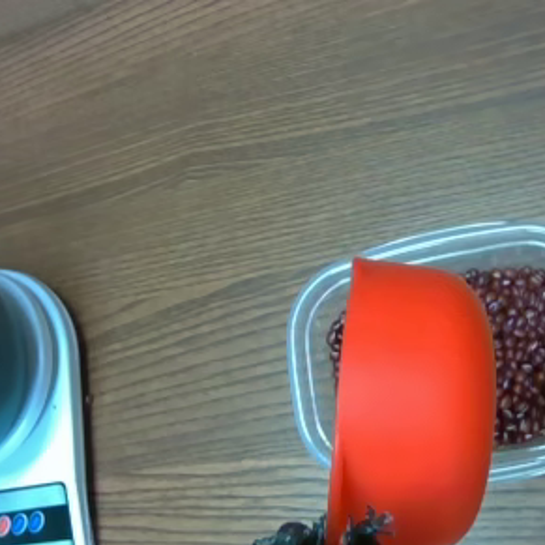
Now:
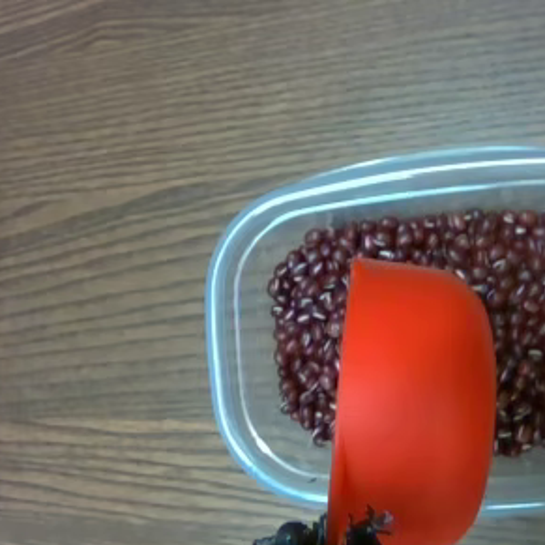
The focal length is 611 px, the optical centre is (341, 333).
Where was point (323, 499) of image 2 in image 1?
hidden
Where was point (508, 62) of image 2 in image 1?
[486, 173]
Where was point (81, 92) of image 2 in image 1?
[173, 217]
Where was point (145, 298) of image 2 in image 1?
[225, 365]
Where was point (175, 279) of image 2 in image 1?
[248, 348]
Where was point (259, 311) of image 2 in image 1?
[322, 354]
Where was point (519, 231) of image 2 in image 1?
[505, 282]
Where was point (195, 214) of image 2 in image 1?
[264, 297]
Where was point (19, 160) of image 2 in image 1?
[124, 270]
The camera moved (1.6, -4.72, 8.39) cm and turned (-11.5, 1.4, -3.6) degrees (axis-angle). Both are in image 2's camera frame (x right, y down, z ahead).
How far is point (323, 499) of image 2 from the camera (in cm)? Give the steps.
In image 1: hidden, so can't triangulate
Depth by eye ≈ 20.9 cm
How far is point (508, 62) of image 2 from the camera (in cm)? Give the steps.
In image 1: (486, 173)
Lens distortion: small
With the camera's turn undone = (486, 173) rotated by (11.5, -1.4, 3.6) degrees = (495, 44)
Shift in y = 44 − 62 = -18 px
Pixels from centre = 44 − 333 = -289 px
Depth = (focal length × move down − pixels from centre × move ahead) / shift = (611 × (-4.72) − (-289) × 8.39) / (-18) = (-2883.92 − (-2424.71)) / (-18) = -459.21 / (-18) = 25.5 cm
